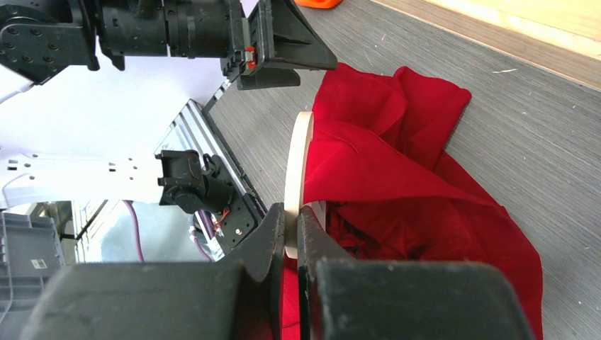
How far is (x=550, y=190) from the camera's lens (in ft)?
1.039

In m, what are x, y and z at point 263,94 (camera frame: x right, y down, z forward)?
(-0.067, -0.159, 0.616)

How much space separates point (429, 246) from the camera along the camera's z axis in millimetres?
336

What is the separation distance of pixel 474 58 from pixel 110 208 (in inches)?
36.01

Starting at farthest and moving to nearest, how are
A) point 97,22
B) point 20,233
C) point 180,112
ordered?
point 20,233 → point 180,112 → point 97,22

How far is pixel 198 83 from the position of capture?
2.463ft

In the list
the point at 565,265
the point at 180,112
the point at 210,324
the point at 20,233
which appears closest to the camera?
the point at 210,324

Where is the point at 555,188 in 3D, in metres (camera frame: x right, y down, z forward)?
(0.269, 0.016, 0.315)

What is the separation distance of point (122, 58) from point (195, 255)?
1.359ft

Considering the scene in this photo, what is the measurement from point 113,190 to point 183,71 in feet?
1.307

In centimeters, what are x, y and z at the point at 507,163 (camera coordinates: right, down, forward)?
(23.9, -1.1, 34.5)

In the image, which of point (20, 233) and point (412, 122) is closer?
point (412, 122)

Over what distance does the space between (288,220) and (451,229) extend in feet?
0.887

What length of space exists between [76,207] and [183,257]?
24.04 inches

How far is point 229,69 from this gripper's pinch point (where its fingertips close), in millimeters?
220

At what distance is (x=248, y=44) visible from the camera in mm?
286

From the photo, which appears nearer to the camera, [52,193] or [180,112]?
[52,193]

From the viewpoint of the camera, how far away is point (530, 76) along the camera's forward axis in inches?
13.98

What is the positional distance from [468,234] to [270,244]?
29.4 cm

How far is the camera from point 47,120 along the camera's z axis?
0.631 m

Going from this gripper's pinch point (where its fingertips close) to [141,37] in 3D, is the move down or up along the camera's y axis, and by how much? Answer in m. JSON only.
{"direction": "up", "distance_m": 0.138}

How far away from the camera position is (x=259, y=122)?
0.601m

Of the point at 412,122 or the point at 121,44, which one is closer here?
the point at 121,44

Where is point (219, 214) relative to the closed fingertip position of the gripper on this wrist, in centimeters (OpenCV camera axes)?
(-14.0, 5.7, 41.8)

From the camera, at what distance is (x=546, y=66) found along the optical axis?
1.128 ft

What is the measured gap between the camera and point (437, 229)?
1.088 feet

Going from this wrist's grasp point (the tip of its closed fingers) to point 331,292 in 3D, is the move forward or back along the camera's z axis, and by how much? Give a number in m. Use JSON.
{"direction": "back", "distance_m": 0.117}
